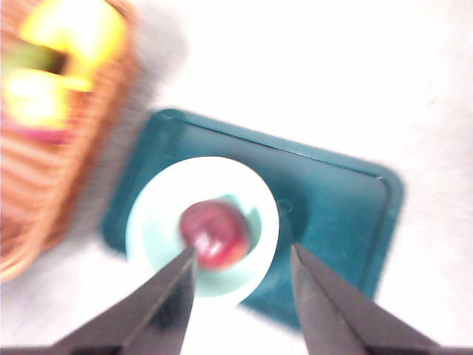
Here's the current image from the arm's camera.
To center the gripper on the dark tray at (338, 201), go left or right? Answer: Right
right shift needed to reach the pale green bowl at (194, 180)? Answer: No
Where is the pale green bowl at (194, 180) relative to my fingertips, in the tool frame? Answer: 0.043 metres left, then 0.040 metres down, then 0.174 metres forward
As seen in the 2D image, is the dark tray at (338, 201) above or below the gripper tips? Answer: Above
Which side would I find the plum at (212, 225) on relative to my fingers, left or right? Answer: Left
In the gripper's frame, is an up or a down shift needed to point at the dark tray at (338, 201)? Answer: Down
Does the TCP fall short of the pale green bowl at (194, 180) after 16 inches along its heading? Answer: No
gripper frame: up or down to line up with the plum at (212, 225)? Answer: Down
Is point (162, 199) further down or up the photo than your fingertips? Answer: Up
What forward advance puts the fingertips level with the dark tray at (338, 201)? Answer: Approx. 0.167 metres
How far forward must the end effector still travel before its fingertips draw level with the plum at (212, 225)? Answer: Approx. 0.121 metres
